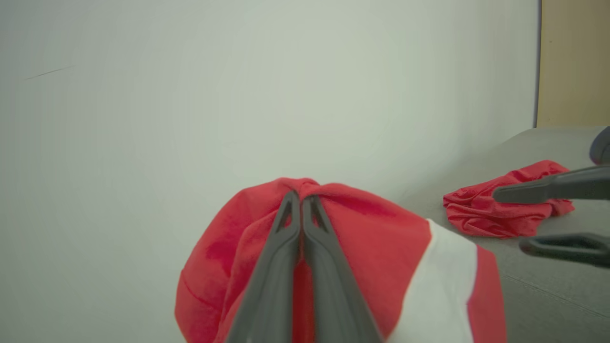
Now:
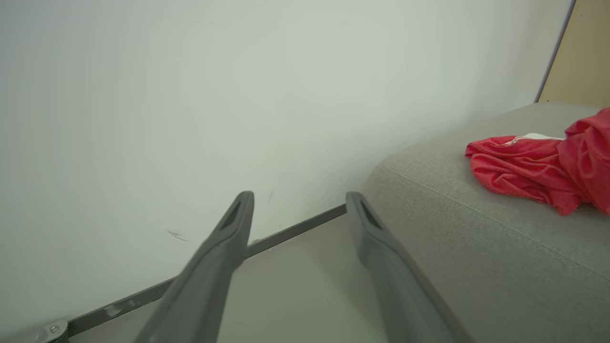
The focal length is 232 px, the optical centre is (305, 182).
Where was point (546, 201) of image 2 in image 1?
[507, 236]
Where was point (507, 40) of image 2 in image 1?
[482, 85]
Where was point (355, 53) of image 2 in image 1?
[346, 133]
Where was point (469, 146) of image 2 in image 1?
[444, 197]
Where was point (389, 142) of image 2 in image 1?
[393, 192]
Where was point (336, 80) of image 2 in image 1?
[335, 155]
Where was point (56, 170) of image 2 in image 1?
[137, 259]
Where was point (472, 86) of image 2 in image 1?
[460, 130]
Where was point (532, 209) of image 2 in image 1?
[497, 245]
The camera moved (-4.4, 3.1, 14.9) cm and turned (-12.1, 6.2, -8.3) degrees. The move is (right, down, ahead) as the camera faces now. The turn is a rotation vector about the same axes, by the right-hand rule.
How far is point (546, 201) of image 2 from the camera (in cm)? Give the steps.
In image 1: (507, 236)
Lens distortion: too large to triangulate
Depth by eye ≈ 33.8 cm
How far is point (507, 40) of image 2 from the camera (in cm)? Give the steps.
In image 1: (482, 85)
Lens distortion: too large to triangulate
Depth by eye ≈ 101.5 cm
